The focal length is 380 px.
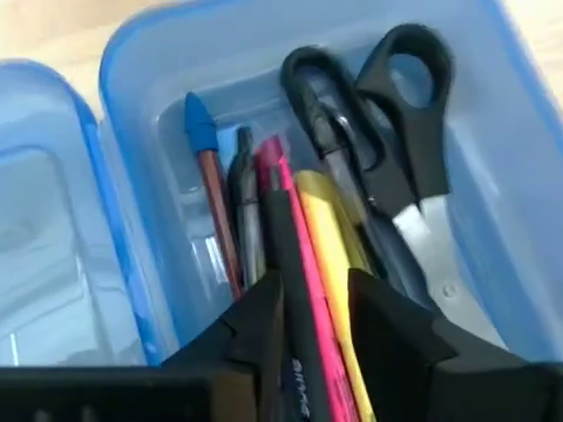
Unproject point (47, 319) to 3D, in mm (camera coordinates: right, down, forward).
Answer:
(-82, 38, 130)

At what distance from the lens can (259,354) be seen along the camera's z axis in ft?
0.20

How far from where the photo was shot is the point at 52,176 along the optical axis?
0.14 metres

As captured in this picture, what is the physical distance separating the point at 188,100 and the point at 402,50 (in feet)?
0.28

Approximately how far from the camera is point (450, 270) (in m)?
0.14

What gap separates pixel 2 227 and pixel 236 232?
84mm

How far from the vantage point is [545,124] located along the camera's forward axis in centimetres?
13.1

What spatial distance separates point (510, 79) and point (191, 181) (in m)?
0.12

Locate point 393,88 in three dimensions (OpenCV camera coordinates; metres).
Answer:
(0.042, -0.046, 0.144)

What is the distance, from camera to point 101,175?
122mm

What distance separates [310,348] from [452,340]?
0.06 metres

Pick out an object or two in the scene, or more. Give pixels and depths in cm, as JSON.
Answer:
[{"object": "pink pen", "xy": [319, 291], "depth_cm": 12.5}, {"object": "supply box", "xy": [507, 211], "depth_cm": 14.9}]

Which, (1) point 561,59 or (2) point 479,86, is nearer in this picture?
(2) point 479,86

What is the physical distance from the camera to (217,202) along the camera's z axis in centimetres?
13.4

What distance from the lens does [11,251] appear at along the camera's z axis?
13.3 centimetres

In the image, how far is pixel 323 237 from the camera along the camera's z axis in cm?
12.8

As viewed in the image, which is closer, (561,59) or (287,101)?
(287,101)

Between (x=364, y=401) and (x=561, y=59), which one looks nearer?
(x=364, y=401)
